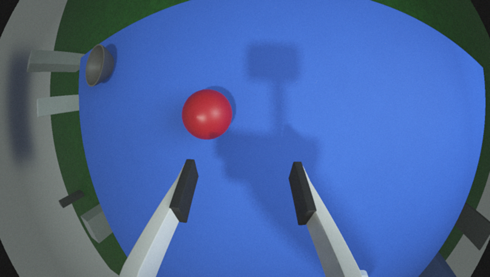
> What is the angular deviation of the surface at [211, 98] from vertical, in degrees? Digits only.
40
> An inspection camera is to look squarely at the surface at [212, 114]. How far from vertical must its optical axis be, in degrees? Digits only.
36
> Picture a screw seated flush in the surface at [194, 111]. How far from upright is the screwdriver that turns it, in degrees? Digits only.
10
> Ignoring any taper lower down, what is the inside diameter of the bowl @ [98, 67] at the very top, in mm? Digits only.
77
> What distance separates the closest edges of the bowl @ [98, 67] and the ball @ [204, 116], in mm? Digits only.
195
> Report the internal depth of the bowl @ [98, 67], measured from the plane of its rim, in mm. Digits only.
31
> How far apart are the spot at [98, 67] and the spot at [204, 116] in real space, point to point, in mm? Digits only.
304
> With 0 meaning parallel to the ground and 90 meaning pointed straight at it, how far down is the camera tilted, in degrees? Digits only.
74
